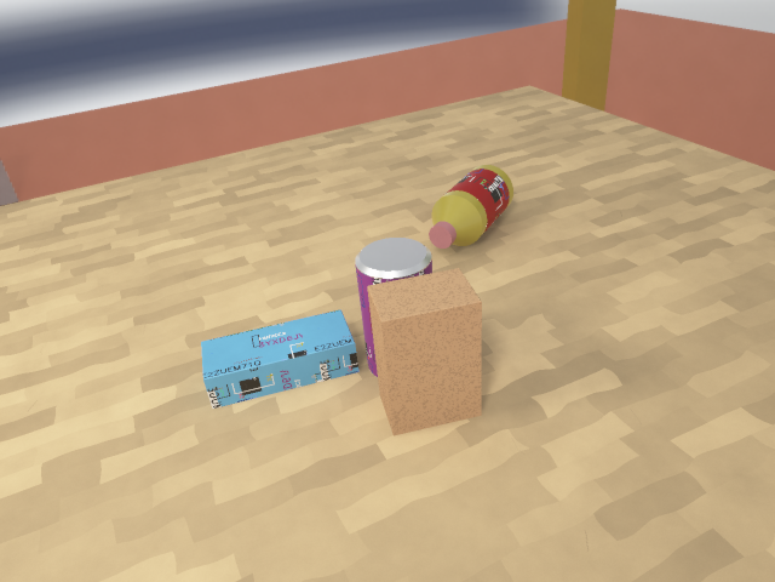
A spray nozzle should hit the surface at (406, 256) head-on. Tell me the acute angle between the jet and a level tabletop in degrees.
90 degrees.
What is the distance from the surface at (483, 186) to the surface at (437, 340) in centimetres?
34.8cm.
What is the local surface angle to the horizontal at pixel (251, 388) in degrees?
90 degrees.
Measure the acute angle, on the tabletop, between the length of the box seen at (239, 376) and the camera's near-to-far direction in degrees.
77 degrees.
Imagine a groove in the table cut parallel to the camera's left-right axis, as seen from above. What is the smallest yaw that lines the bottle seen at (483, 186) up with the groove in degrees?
59 degrees.
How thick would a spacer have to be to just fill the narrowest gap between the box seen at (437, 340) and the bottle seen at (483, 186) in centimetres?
20.3cm.
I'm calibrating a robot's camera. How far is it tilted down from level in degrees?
33 degrees.
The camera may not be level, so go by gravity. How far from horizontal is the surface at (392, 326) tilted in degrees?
89 degrees.
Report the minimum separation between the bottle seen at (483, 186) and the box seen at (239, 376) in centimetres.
17.4cm.
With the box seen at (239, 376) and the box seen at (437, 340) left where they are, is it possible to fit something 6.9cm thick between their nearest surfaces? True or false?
False.
